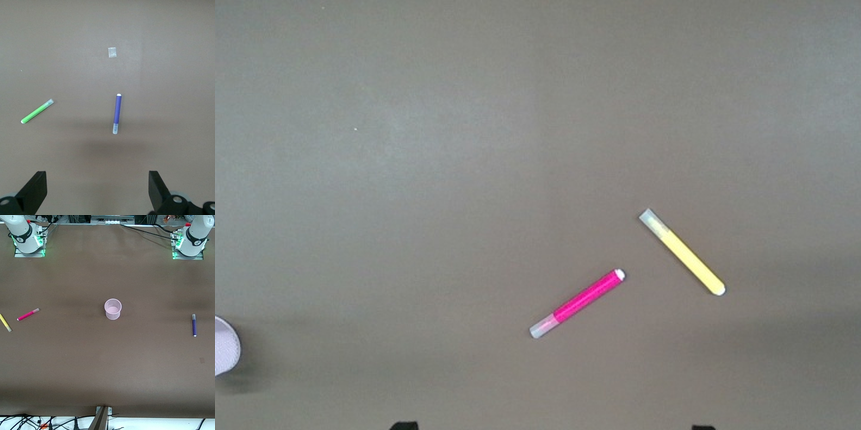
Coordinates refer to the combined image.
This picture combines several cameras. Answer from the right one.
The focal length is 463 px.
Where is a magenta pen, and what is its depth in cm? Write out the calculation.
Pixel: (577, 304)
Opposite edges: (531, 335), (623, 272)
Span in pixels = √((623 - 531)² + (335 - 272)²) = 112 px
True span ≈ 13.9 cm
Depth = focal length · true span / span in pixels = 463 · 13.9 / 112 = 57.5 cm
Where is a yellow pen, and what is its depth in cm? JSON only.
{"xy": [682, 252], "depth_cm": 53.3}
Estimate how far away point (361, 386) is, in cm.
59.9
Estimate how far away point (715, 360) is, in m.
0.567
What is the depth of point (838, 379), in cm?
56.3
